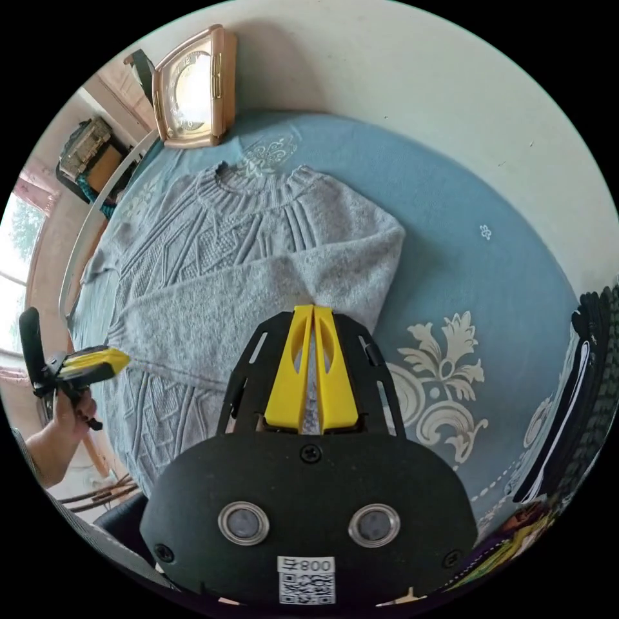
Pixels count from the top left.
Looking through the camera, point 308,195 is about 0.232 m away.
The image puts point 174,380 at a depth of 0.246 m.
The image puts point 167,236 at a depth of 0.287 m.
